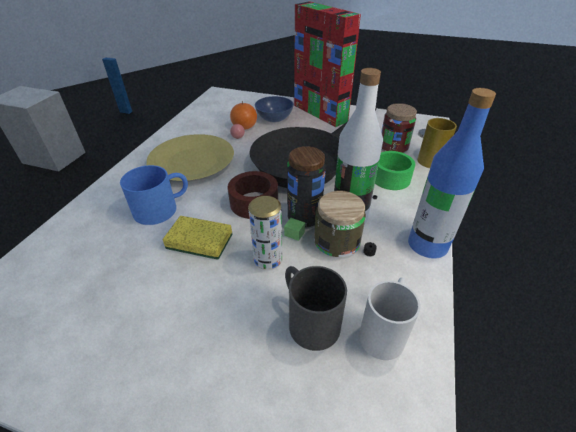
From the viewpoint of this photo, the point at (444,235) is 626 millimeters away.
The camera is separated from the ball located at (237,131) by 972 millimeters.
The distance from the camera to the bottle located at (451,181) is 555 millimeters.
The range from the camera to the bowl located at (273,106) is 1113 millimeters.
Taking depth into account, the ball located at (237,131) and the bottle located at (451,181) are 599 millimeters apart.
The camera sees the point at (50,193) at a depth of 2097 millimeters.
